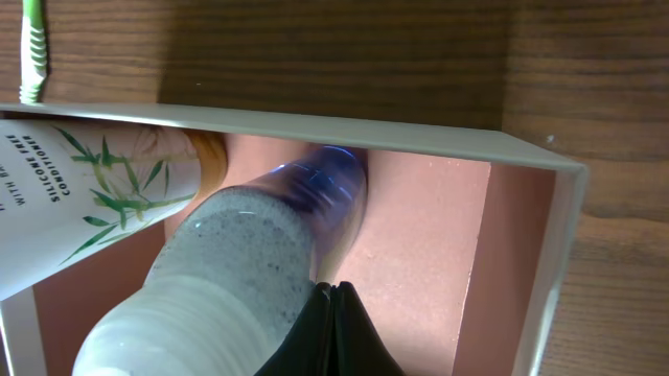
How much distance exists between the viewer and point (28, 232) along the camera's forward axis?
9.7 cm

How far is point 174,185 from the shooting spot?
0.507 feet

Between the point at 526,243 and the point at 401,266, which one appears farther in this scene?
the point at 401,266

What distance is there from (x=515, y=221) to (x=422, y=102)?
0.233 ft

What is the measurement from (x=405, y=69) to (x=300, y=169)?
0.231ft

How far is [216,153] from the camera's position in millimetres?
187

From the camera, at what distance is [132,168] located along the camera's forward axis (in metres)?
0.134

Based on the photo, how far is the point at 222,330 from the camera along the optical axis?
79mm

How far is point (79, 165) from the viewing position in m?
0.115

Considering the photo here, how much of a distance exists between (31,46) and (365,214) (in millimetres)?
231

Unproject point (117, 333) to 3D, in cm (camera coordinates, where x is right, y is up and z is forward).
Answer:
(-4.9, -3.4, 7.7)

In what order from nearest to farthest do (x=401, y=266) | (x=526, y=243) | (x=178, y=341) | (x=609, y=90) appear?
(x=178, y=341)
(x=526, y=243)
(x=609, y=90)
(x=401, y=266)

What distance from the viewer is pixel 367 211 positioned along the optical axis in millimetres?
182

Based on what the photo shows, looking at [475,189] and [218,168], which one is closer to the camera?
[475,189]

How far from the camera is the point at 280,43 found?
6.81 inches

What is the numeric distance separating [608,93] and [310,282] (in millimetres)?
147

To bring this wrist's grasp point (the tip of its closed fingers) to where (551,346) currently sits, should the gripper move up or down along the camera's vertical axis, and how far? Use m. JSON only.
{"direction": "down", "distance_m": 0.048}

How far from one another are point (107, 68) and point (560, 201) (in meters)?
0.241

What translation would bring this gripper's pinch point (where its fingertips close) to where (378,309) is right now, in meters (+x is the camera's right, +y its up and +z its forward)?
(0.027, -0.036, 0.099)

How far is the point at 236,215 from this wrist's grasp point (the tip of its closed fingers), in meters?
0.037

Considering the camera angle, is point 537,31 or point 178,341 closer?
point 178,341

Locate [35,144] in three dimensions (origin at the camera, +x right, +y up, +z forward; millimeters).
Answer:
(-95, 13, 108)

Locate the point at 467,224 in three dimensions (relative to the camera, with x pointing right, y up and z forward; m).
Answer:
(0.068, -0.019, 0.169)

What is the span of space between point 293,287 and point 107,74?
199 millimetres

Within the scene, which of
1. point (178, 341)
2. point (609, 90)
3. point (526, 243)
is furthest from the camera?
point (609, 90)

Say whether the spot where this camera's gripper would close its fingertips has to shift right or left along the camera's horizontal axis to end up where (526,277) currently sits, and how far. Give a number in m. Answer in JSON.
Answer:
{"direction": "right", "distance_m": 0.057}

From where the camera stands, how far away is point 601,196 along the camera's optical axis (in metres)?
0.152
